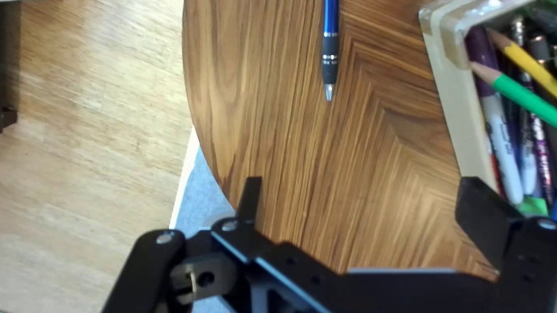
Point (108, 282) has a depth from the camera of 1.9 m.
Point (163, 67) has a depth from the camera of 1.3 m.
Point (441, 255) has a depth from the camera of 0.4 m.
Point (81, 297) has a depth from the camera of 2.0 m.
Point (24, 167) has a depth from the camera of 1.7 m.
